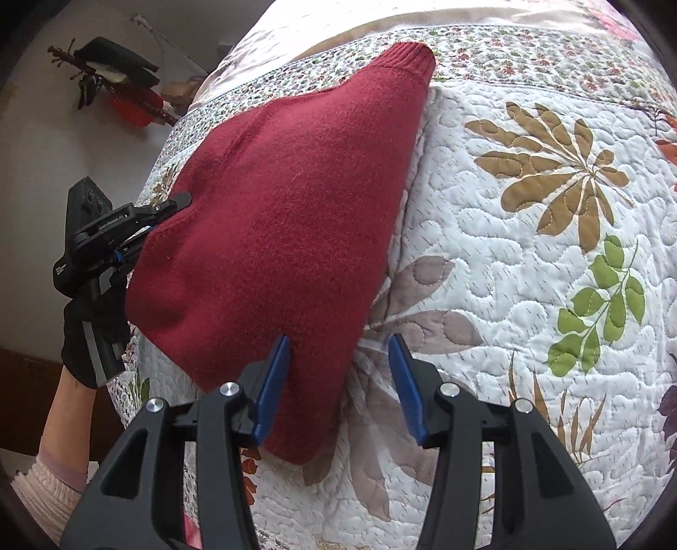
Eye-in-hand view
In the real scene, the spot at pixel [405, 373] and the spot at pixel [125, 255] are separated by 30 cm, point to point.
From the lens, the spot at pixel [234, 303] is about 14 cm away.
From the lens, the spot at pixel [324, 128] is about 15 cm away.
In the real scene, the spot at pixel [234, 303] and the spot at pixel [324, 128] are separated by 12 cm, point to point.
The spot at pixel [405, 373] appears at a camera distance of 9 cm.
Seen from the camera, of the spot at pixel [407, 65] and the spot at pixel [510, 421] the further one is the spot at pixel [407, 65].
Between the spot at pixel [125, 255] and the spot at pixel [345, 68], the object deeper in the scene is the spot at pixel [345, 68].
